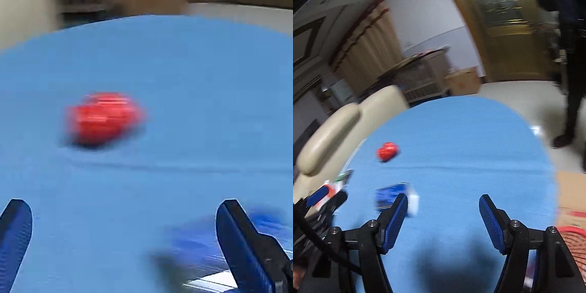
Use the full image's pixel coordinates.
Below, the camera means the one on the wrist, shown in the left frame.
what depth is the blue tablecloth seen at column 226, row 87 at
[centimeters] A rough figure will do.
43 centimetres
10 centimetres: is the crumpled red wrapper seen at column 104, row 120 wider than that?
no
